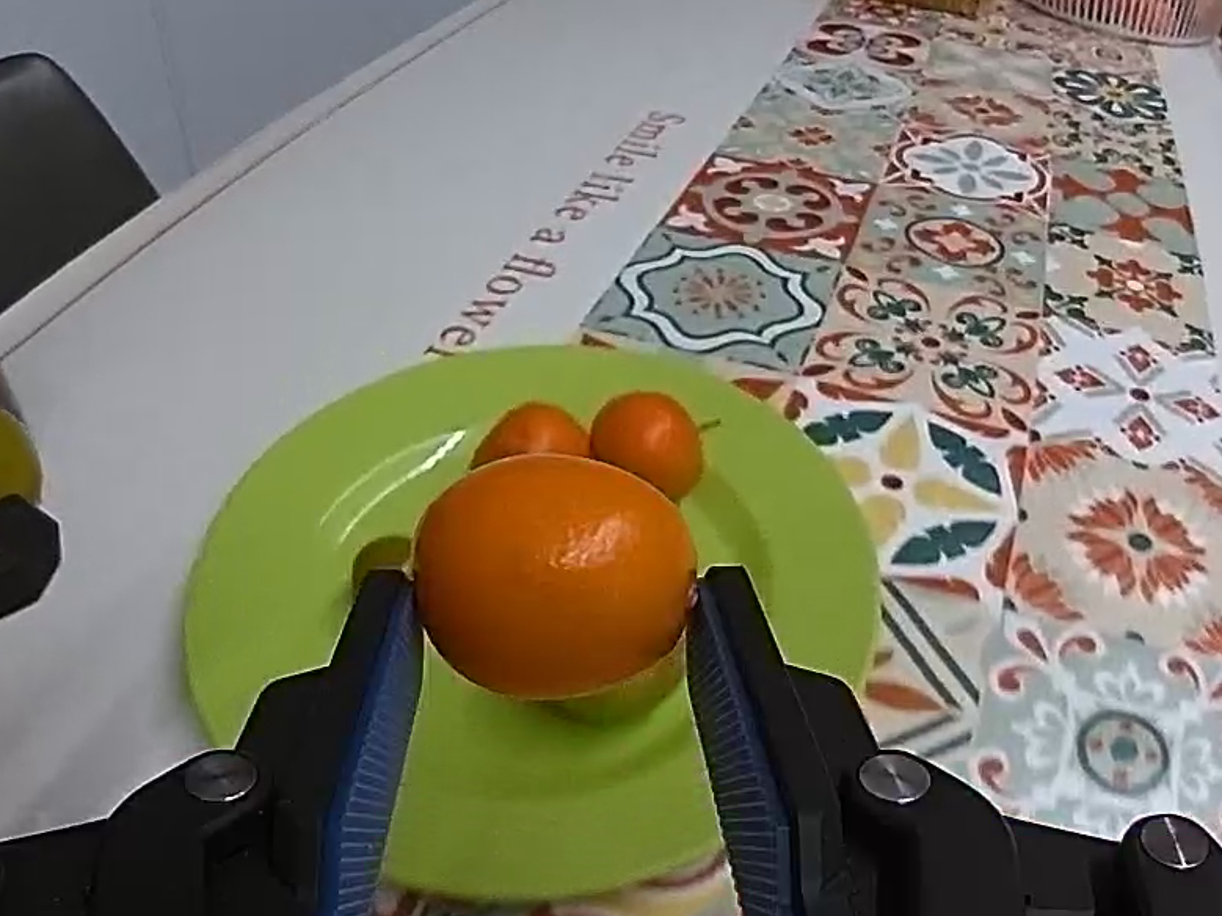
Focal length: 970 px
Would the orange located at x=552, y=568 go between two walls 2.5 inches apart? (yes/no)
Yes.
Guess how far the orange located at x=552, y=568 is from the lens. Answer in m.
It's 0.107 meters away.
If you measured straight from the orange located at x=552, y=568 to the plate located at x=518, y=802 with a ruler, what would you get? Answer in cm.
16.8 centimeters
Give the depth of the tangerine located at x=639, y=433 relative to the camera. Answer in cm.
That's 31.8 centimeters.
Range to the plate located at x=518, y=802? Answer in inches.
Somewhere near 9.5 inches.
